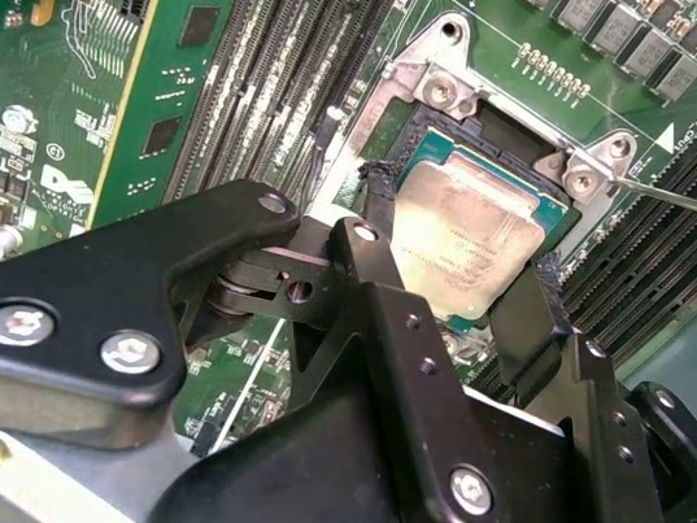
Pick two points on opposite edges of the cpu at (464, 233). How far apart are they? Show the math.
True size ≈ 4.3 cm
Edges: (396, 188), (520, 270)
Size in pixels = √((520 − 396)² + (270 − 188)²) = 149 px
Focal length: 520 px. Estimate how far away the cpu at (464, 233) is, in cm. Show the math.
Distance from the camera = focal length × true size / size in pixels = 520 × 4.3 / 149 = 15.0 cm
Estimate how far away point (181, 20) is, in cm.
10.9
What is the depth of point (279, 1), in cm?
12.4
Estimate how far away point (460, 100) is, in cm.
13.3
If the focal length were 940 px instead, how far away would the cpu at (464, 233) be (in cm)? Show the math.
Distance from the camera = focal length × true size / size in pixels = 940 × 4.3 / 149 = 27.1 cm
